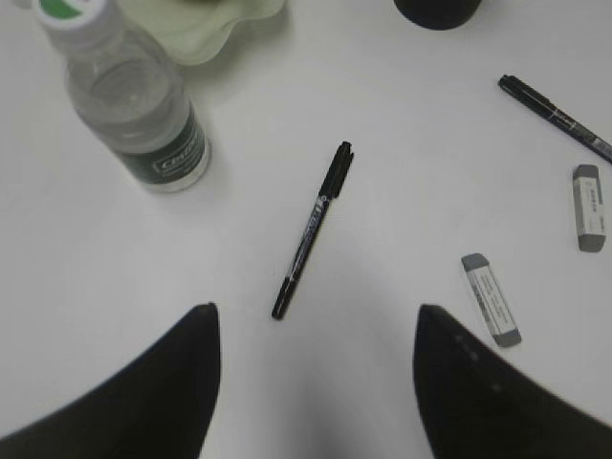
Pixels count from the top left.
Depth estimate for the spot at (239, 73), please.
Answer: 38.3 centimeters
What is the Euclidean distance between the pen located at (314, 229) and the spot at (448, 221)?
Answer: 10.3 centimeters
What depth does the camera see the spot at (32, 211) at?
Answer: 34.3 centimeters
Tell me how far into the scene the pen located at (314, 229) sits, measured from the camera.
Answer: 34.0 centimeters
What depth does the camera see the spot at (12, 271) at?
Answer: 33.0 centimeters
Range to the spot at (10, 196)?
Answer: 34.5 centimeters
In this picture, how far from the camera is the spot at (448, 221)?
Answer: 35.5 centimeters
